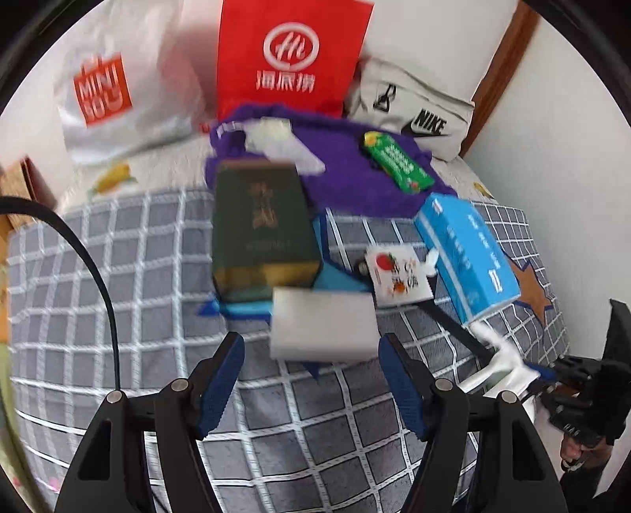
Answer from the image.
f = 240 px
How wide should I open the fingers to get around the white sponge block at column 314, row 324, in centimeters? 5.5
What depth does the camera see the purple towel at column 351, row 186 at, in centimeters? 26.2
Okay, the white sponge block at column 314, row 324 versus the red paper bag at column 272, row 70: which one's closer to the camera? white sponge block
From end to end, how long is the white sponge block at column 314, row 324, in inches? 3.2
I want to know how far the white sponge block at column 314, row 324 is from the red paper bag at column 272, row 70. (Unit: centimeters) 38.3
